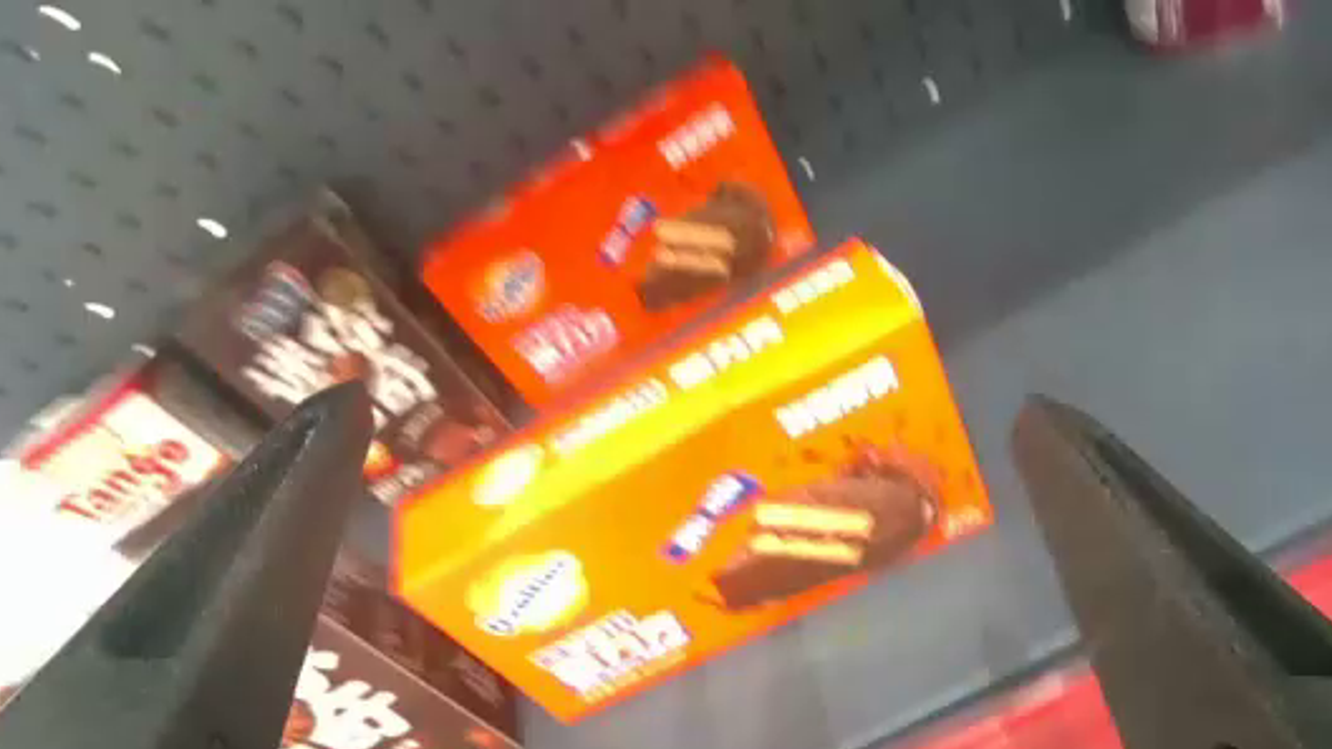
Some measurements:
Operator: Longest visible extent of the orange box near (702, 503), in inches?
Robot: 6.7 inches
